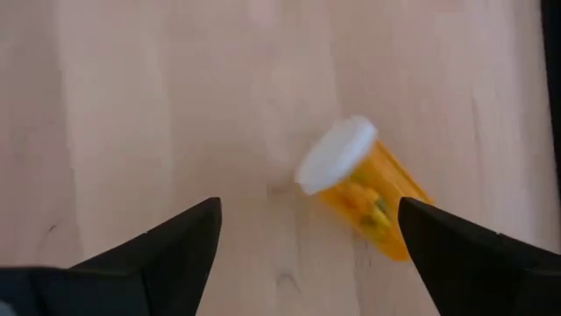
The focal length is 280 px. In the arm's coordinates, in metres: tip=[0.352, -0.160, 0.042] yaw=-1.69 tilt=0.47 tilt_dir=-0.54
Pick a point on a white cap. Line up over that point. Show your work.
White cap: pixel (312, 178)
Where the gripper would land: (283, 197)
Gap right in the image ~ 0.009 m
Gap up in the image ~ 0.011 m
Image right, in the arm's axes = (cos(yaw), sin(yaw)) = (cos(-1.69), sin(-1.69)) = (-0.119, -0.993)
Image up, in the arm's axes = (-sin(yaw), cos(yaw)) = (0.993, -0.119)
Move = gap right * image right + gap up * image up = 0.009 * (-0.119, -0.993) + 0.011 * (0.993, -0.119) = (0.010, -0.010) m
Target = tip + move = (0.352, -0.160) + (0.010, -0.010) = (0.362, -0.170) m
Length of the move = sqrt(0.010**2 + (-0.010)**2) = 0.014 m
Lined up to begin with (within 0.02 m)? 0.014 < 0.02, so yes
